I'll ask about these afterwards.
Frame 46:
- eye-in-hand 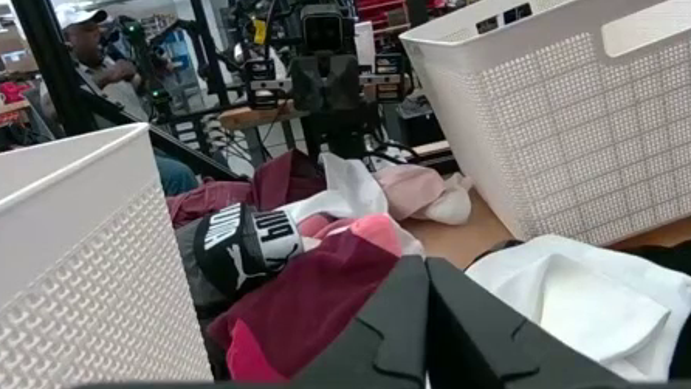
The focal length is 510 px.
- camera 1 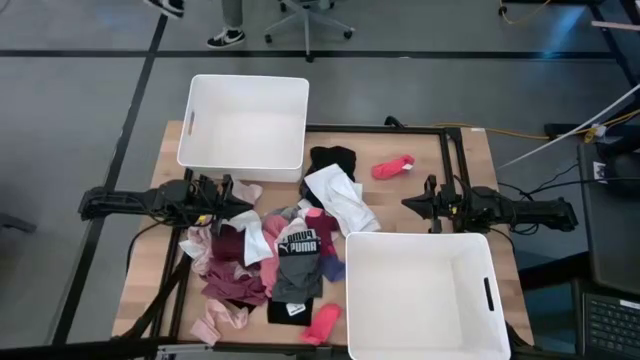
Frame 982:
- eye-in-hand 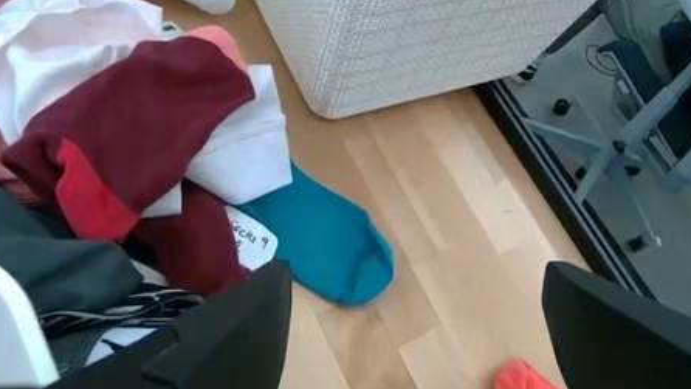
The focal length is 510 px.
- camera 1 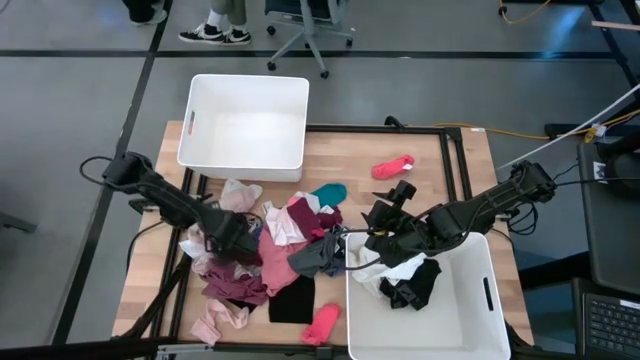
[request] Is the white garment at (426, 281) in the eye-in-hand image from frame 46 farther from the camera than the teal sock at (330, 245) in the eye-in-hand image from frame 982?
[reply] No
